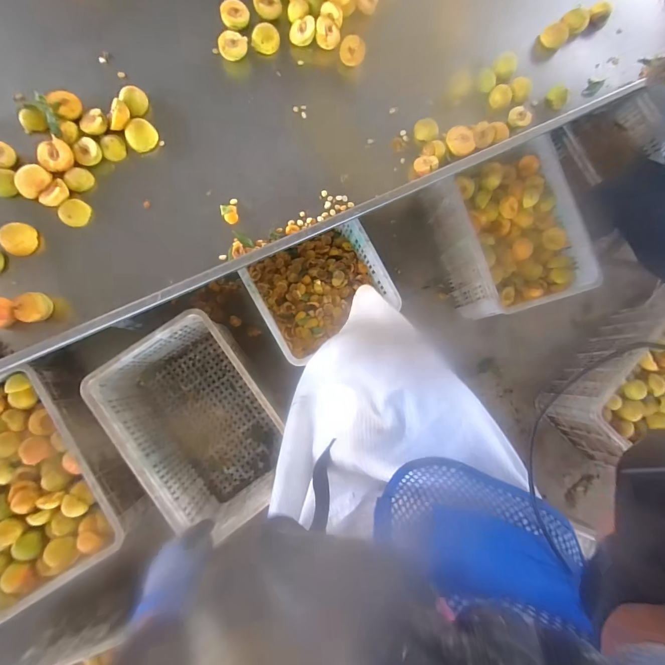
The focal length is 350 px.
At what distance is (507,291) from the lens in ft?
3.783

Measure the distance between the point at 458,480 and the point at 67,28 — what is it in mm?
1256

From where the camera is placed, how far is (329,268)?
1.029 m

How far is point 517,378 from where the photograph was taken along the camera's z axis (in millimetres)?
1458

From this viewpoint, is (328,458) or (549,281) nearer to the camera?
(328,458)

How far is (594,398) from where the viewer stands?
40.27 inches

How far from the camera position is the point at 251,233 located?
83.2 cm

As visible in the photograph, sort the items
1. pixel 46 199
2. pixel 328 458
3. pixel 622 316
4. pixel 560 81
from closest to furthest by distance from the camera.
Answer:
pixel 328 458 → pixel 46 199 → pixel 560 81 → pixel 622 316

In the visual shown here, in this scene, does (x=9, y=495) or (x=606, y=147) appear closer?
(x=9, y=495)

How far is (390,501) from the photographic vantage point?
0.343 metres

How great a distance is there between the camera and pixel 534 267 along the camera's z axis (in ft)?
3.686

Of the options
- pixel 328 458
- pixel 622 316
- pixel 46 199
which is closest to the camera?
pixel 328 458

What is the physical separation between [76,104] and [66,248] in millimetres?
330

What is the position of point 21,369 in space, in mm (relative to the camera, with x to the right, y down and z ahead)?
(-758, 90, 848)

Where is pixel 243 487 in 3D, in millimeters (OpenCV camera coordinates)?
(-286, 502, 1123)

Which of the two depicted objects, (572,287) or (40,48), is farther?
(572,287)

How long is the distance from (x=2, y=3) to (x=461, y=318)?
1.491 meters

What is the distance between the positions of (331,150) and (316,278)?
334 mm

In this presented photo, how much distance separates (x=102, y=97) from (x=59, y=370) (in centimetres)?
69.9

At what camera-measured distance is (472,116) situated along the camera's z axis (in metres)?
0.864

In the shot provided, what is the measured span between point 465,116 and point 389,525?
0.952 m

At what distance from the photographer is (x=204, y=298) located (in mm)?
1136

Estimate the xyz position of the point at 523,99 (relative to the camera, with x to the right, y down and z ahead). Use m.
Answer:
(0.511, -0.625, 0.930)
